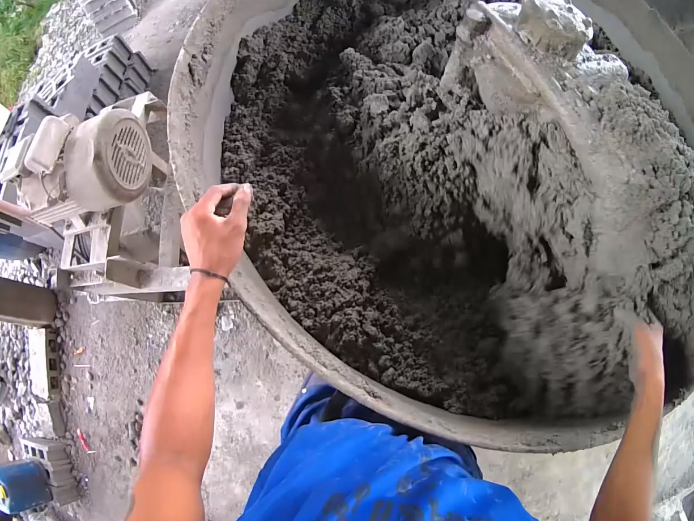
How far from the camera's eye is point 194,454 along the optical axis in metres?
0.304

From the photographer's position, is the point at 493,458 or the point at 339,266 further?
the point at 493,458

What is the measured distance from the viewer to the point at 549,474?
4.257 ft

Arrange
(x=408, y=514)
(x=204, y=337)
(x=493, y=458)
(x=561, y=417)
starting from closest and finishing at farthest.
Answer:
(x=408, y=514), (x=204, y=337), (x=561, y=417), (x=493, y=458)

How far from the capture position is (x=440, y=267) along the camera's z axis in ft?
2.285

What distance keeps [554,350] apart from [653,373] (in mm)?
207

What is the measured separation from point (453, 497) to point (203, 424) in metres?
0.271

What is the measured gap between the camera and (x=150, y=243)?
119.2 centimetres

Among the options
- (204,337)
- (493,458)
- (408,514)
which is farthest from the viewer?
(493,458)

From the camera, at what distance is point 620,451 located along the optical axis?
30.3cm

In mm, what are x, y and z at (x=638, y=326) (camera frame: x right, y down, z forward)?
(423, 84, 372)

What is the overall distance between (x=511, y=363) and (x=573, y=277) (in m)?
0.215

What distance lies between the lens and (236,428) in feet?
4.600

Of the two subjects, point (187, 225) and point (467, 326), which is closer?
point (187, 225)

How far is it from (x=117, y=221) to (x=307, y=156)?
1.995ft

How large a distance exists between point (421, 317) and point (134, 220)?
1082 mm

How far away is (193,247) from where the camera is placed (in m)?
0.380

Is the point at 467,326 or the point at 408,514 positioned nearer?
the point at 408,514

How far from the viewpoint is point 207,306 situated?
1.235 feet

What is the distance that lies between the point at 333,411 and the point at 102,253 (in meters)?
0.795

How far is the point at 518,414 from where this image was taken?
21.20 inches

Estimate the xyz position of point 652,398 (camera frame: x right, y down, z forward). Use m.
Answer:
(0.403, 0.170, 0.302)

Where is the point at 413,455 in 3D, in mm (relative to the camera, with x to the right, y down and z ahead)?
(64, 187, 296)
